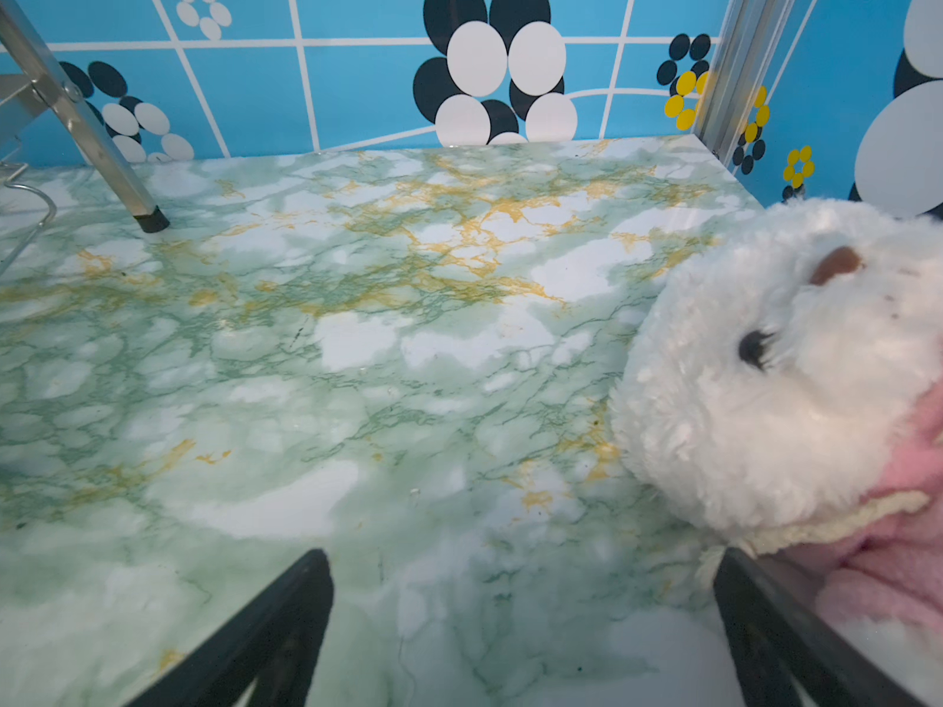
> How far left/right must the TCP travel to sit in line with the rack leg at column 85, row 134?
25.4cm to the left
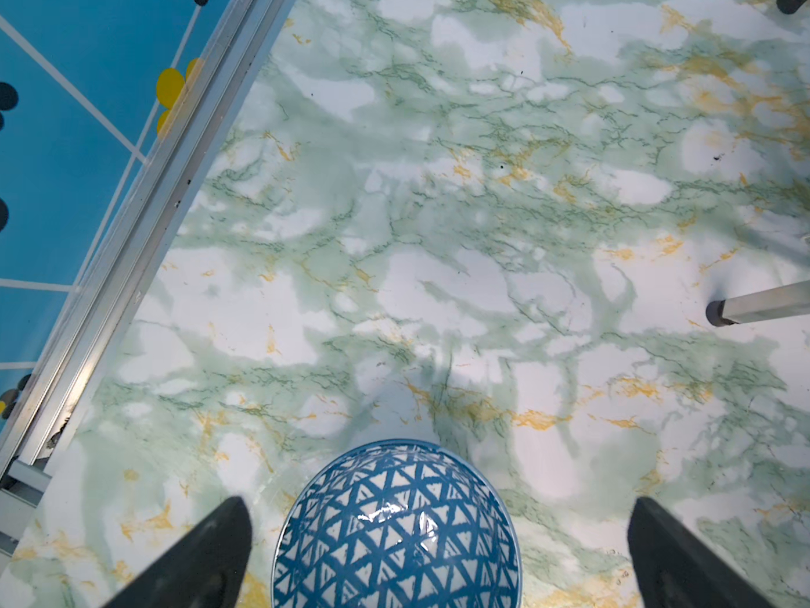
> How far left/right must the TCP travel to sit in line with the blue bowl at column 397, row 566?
2.0cm to the left
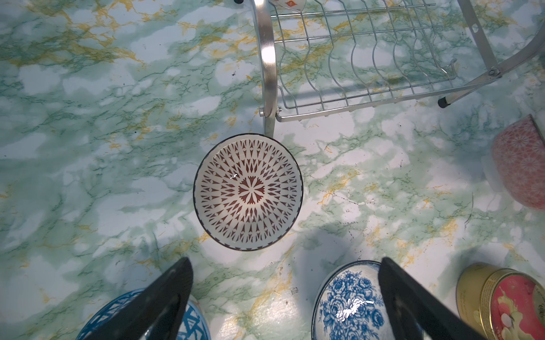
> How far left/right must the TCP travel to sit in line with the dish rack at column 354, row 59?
12.4cm to the right
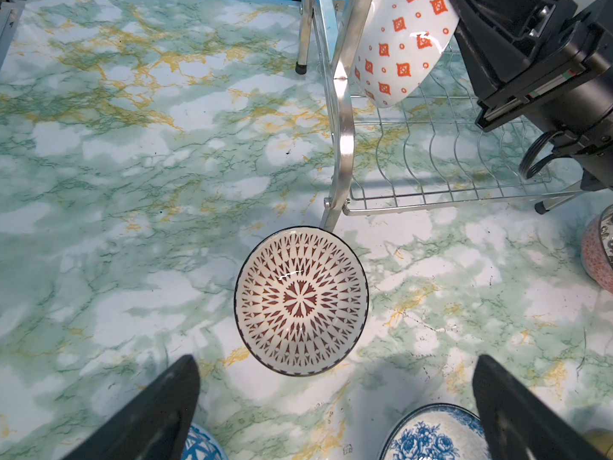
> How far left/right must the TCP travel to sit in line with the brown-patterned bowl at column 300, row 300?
2.9cm to the left
